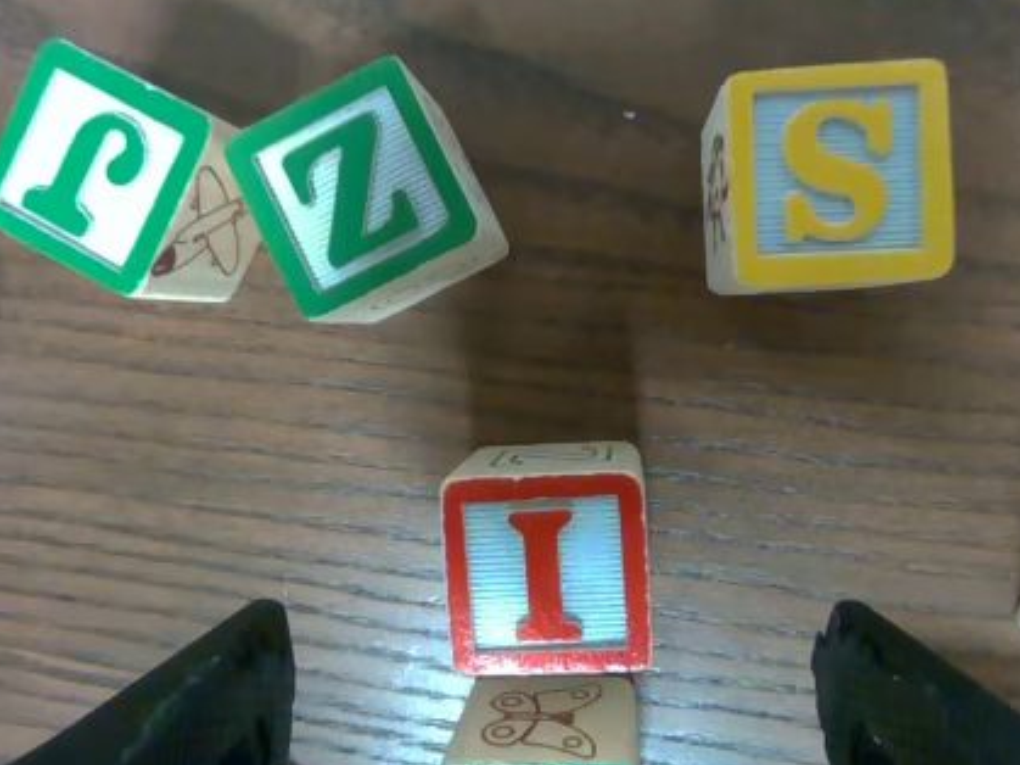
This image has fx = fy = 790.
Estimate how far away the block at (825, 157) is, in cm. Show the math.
True size ≈ 3.0 cm
Edge pixels: (821, 68), (832, 289)
Size in pixels = √((832 - 821)² + (289 - 68)²) = 221 px
Depth = focal length · true size / size in pixels = 790 · 3.0 / 221 = 10.7 cm
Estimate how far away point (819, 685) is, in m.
0.097
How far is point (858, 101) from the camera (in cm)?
10.8
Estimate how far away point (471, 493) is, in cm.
11.4
